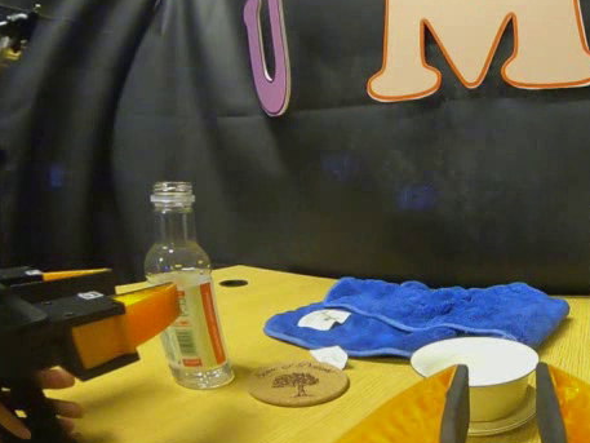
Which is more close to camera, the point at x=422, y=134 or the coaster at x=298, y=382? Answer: the coaster at x=298, y=382
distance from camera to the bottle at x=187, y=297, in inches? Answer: approximately 14.1 in
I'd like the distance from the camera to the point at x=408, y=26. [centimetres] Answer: approximately 58.5 cm
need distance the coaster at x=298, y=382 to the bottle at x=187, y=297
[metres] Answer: approximately 0.133 m
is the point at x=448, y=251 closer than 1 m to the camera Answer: yes
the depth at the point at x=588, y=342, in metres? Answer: approximately 0.354 m
